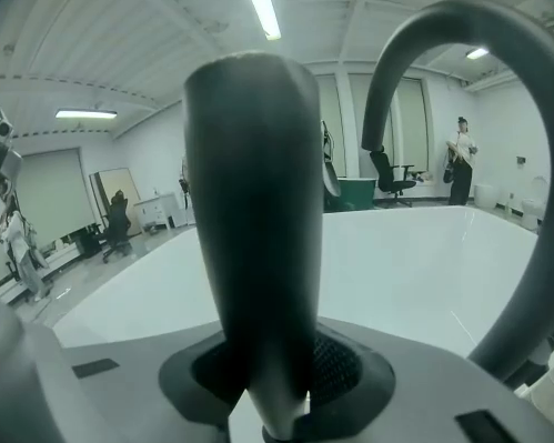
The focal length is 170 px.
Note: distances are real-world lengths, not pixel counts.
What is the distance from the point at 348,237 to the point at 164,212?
358.3 cm

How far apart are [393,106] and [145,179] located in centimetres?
537.4

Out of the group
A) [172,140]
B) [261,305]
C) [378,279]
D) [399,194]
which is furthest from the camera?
[172,140]

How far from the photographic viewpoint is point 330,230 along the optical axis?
0.64m

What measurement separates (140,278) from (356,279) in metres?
0.82

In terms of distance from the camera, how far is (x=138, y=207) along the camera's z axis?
3.15 meters

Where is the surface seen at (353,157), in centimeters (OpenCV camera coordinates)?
(133.4, -114.9, 270.3)

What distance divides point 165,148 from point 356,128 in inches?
149.49

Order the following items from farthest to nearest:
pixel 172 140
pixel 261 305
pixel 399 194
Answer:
1. pixel 172 140
2. pixel 399 194
3. pixel 261 305

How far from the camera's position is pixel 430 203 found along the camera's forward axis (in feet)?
7.86

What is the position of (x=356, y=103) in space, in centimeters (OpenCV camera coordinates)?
(137.5, -209.1, 245.6)

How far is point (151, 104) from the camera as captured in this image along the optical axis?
2.55 m

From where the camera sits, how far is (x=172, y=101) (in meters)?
2.65

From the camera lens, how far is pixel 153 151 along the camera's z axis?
3164 millimetres

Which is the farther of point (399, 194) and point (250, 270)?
point (399, 194)

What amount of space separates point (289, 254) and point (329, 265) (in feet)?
2.04

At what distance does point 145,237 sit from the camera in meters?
3.00

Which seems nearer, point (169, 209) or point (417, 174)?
point (417, 174)

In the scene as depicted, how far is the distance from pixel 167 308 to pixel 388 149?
3611mm

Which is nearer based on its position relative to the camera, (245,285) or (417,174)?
(245,285)

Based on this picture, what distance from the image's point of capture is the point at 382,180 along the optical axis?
2.44 meters

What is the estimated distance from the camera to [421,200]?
8.559 feet

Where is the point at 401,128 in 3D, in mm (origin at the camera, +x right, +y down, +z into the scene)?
(2191, -1707, 2372)
